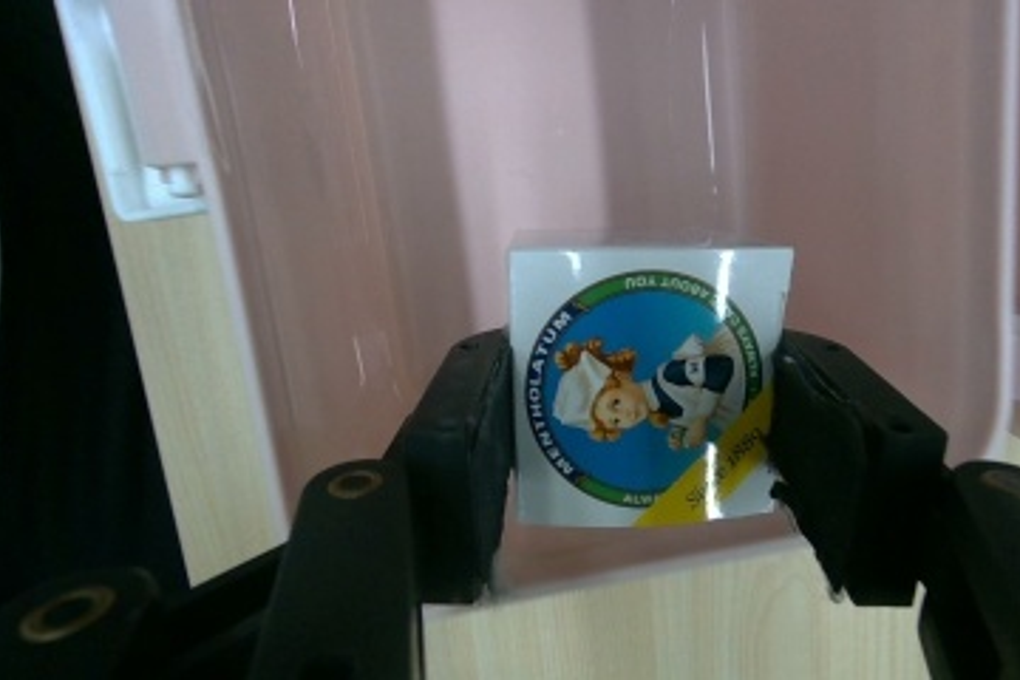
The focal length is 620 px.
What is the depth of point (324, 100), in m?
0.22
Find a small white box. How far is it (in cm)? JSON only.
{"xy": [644, 321], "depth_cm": 9.2}
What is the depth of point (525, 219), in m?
0.24
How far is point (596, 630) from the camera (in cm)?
27.7
